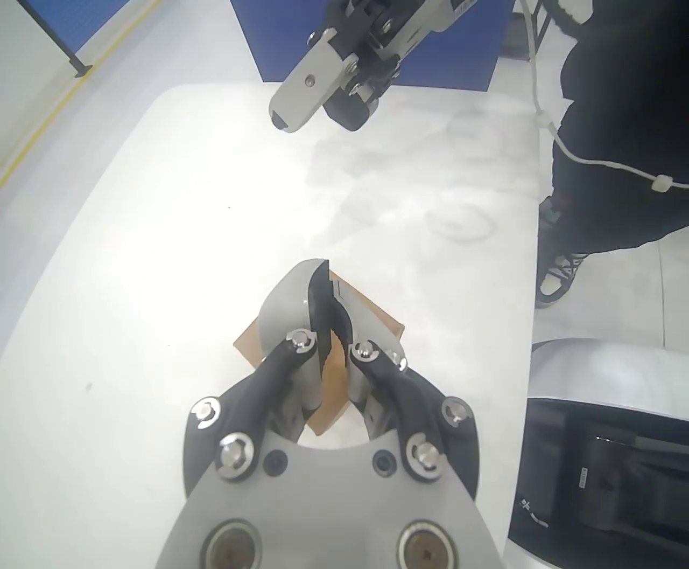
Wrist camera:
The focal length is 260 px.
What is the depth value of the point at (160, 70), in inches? about 69.4 in
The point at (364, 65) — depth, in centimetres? about 14.1 cm
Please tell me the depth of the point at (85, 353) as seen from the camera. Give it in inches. about 11.2 in
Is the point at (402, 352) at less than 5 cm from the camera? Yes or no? no
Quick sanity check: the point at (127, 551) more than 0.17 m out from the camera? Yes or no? yes
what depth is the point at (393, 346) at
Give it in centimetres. about 9.4 cm
